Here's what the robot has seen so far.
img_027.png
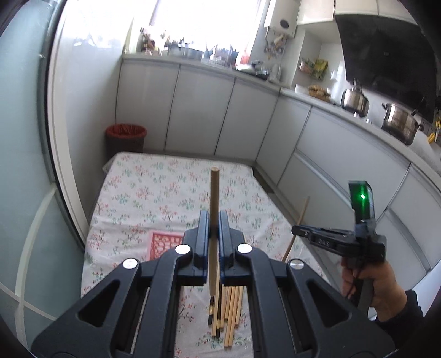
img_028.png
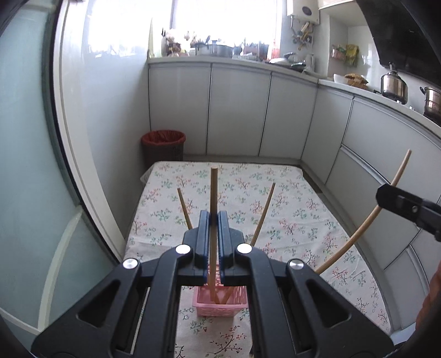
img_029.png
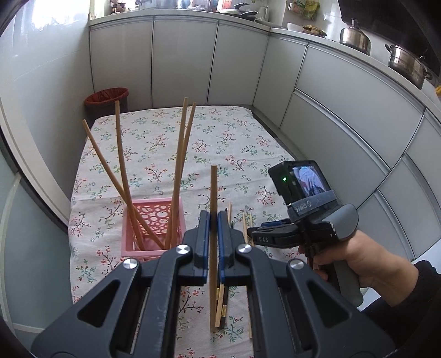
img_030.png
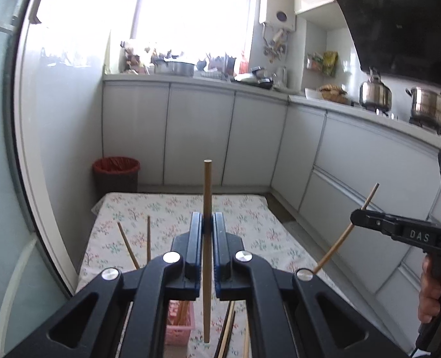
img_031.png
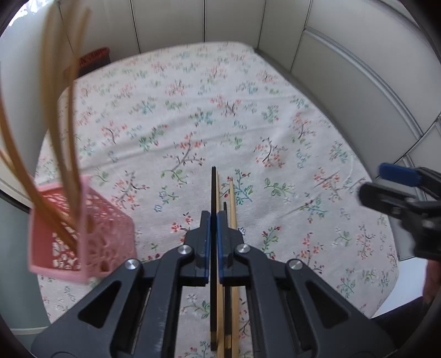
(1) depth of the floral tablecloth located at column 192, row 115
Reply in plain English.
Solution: About 261 mm.
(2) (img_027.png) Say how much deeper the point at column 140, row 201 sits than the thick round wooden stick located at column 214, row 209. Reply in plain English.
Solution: Around 350 mm deeper.
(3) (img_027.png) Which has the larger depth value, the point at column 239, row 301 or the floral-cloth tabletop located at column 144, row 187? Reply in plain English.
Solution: The floral-cloth tabletop located at column 144, row 187 is further.
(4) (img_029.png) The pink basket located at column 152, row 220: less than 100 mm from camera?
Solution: No.
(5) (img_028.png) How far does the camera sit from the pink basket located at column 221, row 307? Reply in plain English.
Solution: Looks like 169 mm.
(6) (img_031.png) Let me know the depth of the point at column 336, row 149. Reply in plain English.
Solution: 239 mm.
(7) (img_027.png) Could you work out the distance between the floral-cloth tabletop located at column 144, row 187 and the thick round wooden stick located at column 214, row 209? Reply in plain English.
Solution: Somewhere around 461 mm.
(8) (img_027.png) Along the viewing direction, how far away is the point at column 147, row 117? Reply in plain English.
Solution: 1066 mm, roughly.
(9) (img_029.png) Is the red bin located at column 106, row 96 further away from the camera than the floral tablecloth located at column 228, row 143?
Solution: Yes.
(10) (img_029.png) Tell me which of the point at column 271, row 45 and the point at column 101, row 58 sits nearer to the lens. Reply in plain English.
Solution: The point at column 101, row 58, by the look of it.
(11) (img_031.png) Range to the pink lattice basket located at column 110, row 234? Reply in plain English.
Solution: Depth: 120 mm.
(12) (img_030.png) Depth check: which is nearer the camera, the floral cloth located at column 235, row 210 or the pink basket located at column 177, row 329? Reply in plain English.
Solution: The pink basket is nearer.
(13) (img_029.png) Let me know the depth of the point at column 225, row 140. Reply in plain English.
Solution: 488 mm.
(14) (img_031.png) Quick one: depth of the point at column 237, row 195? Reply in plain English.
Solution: Approximately 201 mm.
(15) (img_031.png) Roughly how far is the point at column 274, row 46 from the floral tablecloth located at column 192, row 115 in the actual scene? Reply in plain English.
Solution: ~975 mm
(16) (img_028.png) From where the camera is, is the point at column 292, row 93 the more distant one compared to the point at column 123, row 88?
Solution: Yes.
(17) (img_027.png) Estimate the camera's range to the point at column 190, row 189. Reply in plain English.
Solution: Its depth is about 565 mm.
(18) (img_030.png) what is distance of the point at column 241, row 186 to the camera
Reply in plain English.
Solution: Depth: 1435 mm.
